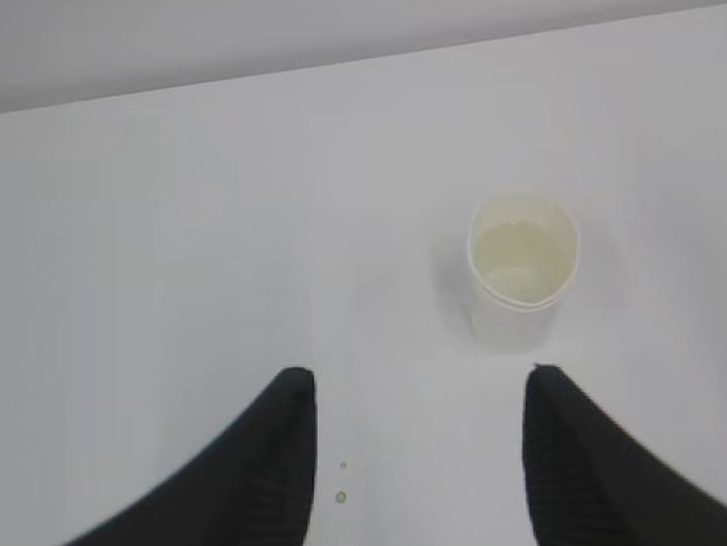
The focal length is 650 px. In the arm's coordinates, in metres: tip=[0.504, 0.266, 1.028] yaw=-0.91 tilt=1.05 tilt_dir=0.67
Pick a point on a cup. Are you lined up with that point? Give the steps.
Cup: at (522, 271)
Where the gripper would land if lowered vertically: below the picture
Gap right in the picture: about 0.066 m
Gap up in the picture: about 0.206 m
Picture right, in the arm's axes = (cos(yaw), sin(yaw)) = (cos(-0.91), sin(-0.91)) = (0.614, -0.790)
Picture up, in the arm's axes = (-sin(yaw), cos(yaw)) = (0.790, 0.614)
Move = gap right * picture right + gap up * picture up = 0.066 * (0.614, -0.790) + 0.206 * (0.790, 0.614) = (0.203, 0.074) m
Target = tip + move = (0.504, 0.266) + (0.203, 0.074) = (0.707, 0.340) m
Length of the move = sqrt(0.203^2 + 0.074^2) = 0.216 m
Lined up (within 0.02 m)? 0.216 >= 0.02, so no
